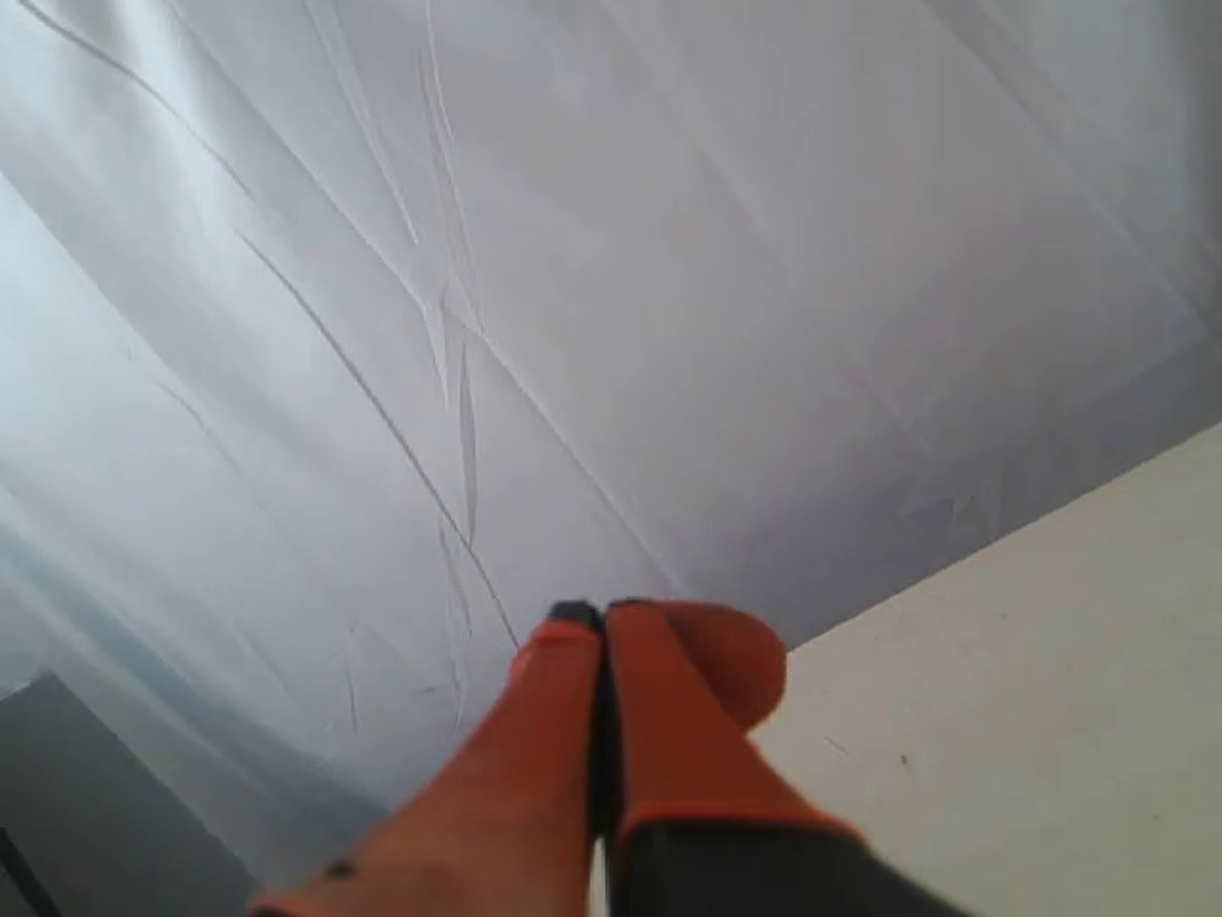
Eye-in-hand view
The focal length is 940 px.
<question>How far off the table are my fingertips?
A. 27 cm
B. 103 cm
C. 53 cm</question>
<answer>A</answer>
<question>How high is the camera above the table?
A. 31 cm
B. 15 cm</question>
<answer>A</answer>
